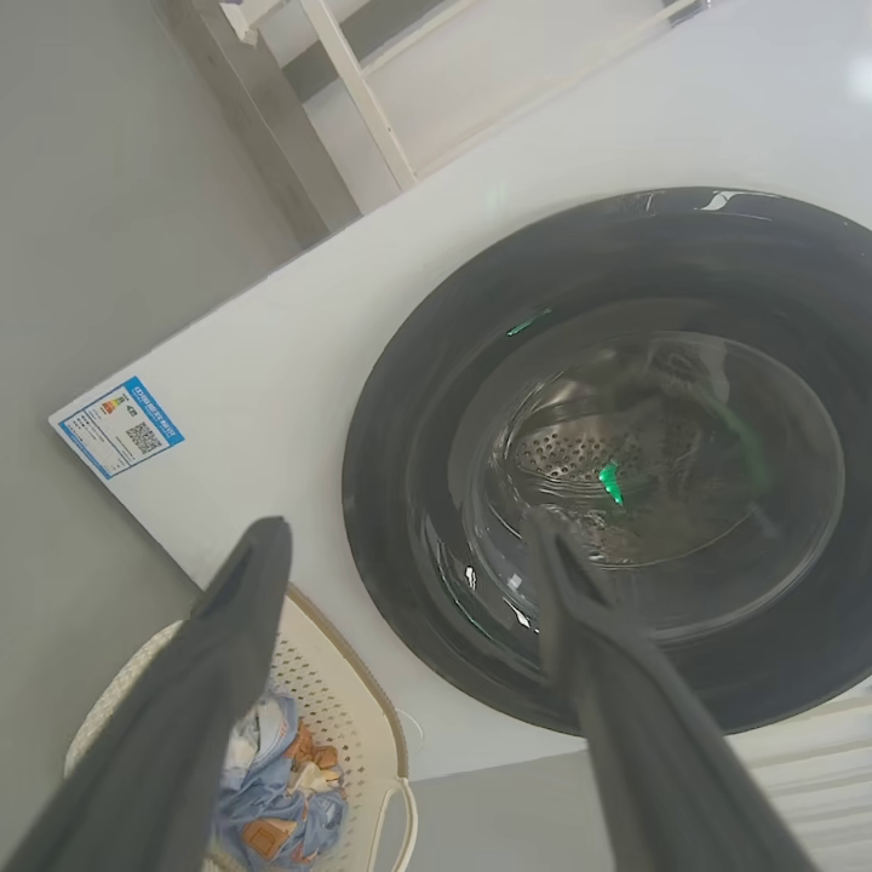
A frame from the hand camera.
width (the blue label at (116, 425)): 6.8 cm.
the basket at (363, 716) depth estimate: 65.4 cm.
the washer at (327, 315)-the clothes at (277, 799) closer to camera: The washer.
